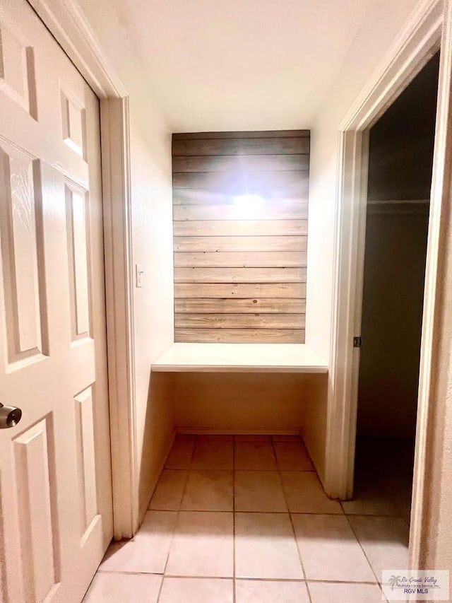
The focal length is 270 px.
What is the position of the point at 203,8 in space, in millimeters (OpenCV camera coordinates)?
(-87, -1146, 1050)

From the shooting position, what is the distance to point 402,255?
2061mm

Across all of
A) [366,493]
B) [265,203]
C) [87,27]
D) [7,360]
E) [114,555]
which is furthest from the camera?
[265,203]

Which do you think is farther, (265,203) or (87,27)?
(265,203)

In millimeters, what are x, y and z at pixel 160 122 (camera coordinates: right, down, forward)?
(-418, -1144, 1714)

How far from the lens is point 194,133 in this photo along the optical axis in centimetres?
199

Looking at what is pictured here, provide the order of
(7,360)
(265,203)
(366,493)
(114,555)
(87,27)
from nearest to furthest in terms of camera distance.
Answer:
(7,360)
(87,27)
(114,555)
(366,493)
(265,203)

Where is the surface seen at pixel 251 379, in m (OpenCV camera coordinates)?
(0.21, 0.63, 2.16)

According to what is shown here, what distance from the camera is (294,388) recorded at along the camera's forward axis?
7.07 ft

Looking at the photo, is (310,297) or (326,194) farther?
(310,297)

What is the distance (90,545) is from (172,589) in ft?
1.24

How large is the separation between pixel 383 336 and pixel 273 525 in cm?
152

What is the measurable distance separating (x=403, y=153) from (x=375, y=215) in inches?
19.7

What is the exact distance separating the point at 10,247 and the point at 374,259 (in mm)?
2206

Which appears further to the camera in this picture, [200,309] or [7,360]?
[200,309]

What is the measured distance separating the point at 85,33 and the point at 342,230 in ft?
4.32

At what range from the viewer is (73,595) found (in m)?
0.98

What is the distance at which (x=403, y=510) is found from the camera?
4.79 feet

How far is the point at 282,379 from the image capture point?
2.14m

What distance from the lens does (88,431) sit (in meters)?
1.09

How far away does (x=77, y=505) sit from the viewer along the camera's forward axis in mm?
1005

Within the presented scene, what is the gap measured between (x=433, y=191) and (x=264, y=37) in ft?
3.37

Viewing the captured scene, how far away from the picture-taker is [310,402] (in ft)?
6.42
